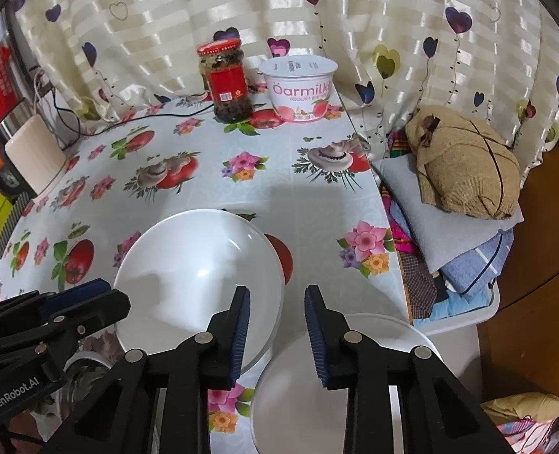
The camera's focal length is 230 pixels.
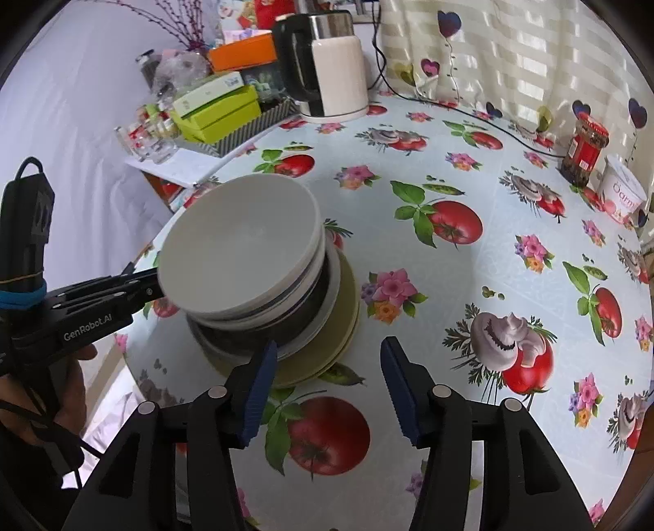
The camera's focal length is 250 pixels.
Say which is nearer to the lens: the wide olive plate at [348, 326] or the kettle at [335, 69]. It's the wide olive plate.
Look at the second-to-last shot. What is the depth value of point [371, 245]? Point [371, 245] sits about 201 mm away.
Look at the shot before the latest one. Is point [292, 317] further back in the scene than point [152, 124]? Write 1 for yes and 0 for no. 0
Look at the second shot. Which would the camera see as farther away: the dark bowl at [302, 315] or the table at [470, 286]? That would be the table.
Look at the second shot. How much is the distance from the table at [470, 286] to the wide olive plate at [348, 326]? Estimated: 127 mm.
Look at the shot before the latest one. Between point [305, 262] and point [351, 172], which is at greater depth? It's point [351, 172].
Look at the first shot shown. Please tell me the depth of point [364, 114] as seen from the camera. 420 mm or so.
